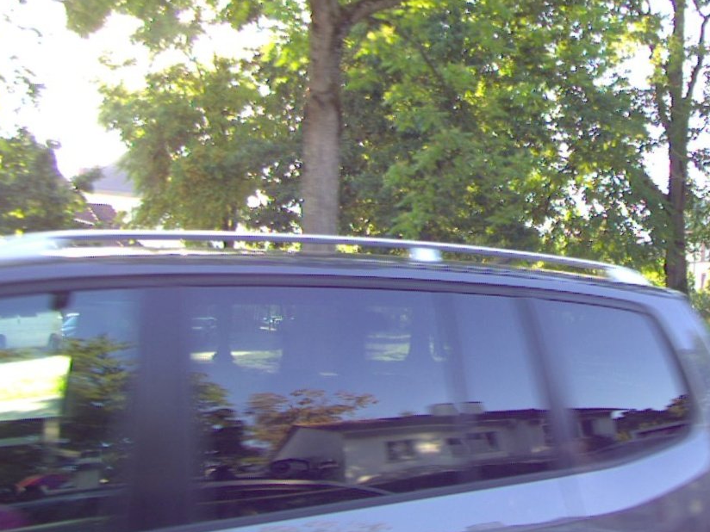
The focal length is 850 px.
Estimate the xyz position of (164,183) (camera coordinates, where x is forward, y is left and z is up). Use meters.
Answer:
(26.93, 5.80, 2.38)

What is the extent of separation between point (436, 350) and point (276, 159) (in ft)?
67.4

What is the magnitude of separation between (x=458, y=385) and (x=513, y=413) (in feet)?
0.93

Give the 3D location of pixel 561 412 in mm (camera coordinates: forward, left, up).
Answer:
(2120, -531, -361)

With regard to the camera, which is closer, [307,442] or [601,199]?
[307,442]

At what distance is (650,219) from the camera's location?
21170 millimetres

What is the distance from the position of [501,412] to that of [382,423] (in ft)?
1.13

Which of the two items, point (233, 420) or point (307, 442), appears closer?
point (307, 442)

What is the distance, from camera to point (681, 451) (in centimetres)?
228

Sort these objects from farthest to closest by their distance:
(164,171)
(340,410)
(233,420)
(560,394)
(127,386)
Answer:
1. (164,171)
2. (233,420)
3. (340,410)
4. (560,394)
5. (127,386)

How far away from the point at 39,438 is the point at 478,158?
1345cm

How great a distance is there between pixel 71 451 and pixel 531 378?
164 centimetres

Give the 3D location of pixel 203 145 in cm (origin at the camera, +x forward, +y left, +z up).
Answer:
(2385, 406, 309)

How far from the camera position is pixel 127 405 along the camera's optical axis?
1.70m

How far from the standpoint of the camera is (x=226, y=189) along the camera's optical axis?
24589mm

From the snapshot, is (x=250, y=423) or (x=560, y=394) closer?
(x=560, y=394)

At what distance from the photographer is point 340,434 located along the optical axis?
2.42 meters

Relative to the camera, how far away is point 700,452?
2.26 metres

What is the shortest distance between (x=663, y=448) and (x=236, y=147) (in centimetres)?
2023

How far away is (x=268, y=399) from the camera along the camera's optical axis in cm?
310

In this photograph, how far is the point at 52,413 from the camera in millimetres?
2837

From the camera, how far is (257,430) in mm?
3206

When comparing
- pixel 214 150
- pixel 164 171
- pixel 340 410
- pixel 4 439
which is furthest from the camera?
pixel 164 171
